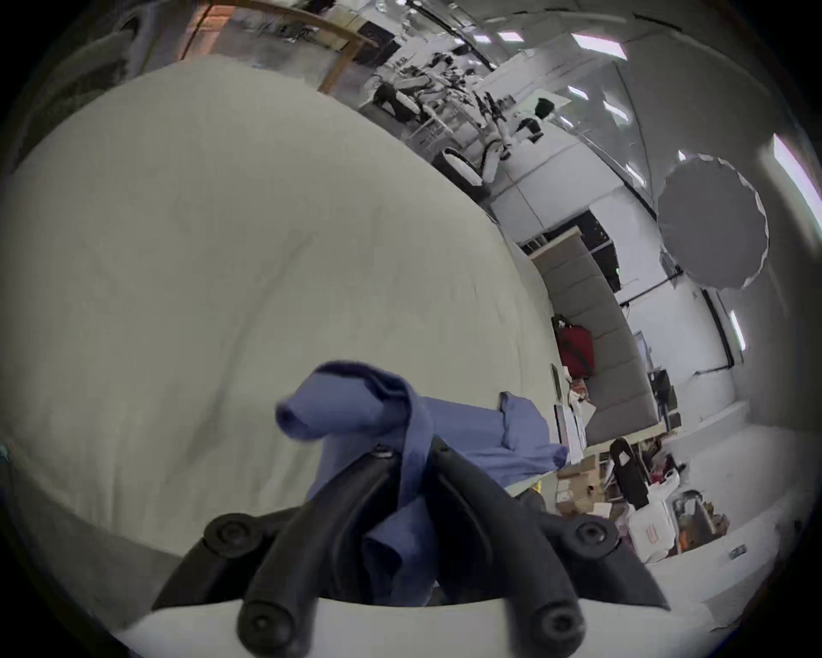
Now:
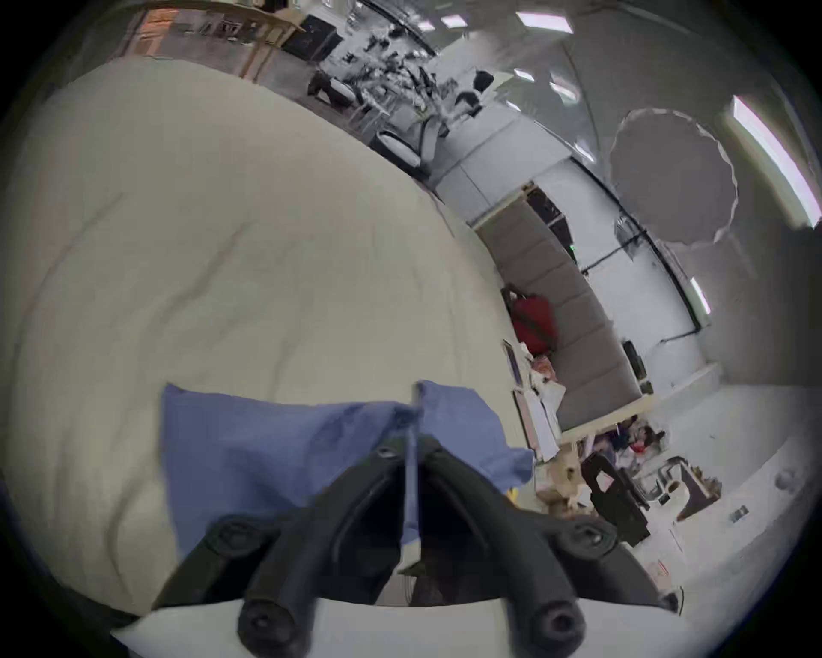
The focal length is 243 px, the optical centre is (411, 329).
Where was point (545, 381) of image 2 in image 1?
[579, 400]
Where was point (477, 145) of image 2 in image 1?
[534, 167]
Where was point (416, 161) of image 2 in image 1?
[478, 181]
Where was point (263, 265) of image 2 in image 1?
[420, 304]
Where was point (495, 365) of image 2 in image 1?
[543, 383]
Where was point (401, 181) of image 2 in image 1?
[477, 215]
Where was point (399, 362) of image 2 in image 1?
[491, 375]
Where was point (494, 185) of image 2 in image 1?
[548, 208]
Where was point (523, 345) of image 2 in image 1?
[565, 368]
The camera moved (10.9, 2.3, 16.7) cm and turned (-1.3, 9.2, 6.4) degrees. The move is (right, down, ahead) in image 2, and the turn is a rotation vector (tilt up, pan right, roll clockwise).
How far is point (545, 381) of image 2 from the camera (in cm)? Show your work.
Match in image 1: (579, 400)
Lens distortion: too large to triangulate
Depth ≈ 77.7 cm
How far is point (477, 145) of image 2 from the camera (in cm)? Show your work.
Match in image 1: (534, 167)
Lens distortion: too large to triangulate
Depth ≈ 263.3 cm
